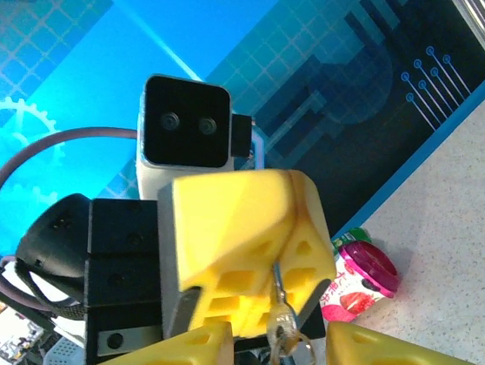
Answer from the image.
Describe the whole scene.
A robot gripper with yellow fingers and black and grey parts is seen close up over a blue and black printed mat. A small container with a pink lid and red pictures on it lies on a pale speckled surface beside the mat. Dark cables run along the left side.
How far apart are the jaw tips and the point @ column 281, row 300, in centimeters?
Around 1cm.
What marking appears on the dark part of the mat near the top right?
It has light blue circuit-like lines ending in small circles.
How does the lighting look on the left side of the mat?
It is bright, with a pale streak of glare across the blue surface.
